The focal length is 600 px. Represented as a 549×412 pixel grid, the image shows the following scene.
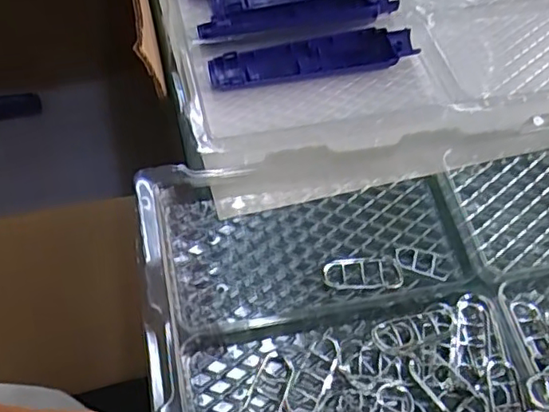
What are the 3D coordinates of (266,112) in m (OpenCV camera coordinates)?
(-0.007, -0.073, 0.475)

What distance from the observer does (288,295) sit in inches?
15.47

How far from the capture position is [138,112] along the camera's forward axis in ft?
2.86

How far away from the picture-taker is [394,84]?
0.50 m

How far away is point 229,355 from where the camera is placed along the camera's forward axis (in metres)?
0.37

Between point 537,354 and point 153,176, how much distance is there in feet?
0.89

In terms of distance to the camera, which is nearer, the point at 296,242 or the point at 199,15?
the point at 296,242

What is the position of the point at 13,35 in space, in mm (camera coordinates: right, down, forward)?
(-348, -228, 804)

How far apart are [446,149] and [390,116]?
0.156ft

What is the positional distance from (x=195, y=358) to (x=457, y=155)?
0.24 meters

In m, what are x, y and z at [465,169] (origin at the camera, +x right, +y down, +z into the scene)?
(0.144, -0.027, 0.455)

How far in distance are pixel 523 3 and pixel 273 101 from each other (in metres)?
0.27

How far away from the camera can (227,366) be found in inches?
14.41

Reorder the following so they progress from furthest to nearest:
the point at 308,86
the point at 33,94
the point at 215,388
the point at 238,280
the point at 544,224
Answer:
the point at 33,94
the point at 308,86
the point at 544,224
the point at 238,280
the point at 215,388

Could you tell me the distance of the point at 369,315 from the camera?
0.38 meters

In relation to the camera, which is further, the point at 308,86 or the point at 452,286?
the point at 308,86

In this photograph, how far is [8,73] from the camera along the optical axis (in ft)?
2.83

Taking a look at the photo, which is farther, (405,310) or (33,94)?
(33,94)

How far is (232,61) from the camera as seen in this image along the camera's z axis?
0.48m

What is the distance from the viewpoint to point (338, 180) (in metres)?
0.43

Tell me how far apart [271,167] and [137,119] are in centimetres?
49.7

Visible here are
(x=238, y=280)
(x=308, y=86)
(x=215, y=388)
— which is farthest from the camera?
(x=308, y=86)

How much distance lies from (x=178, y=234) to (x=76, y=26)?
509 mm
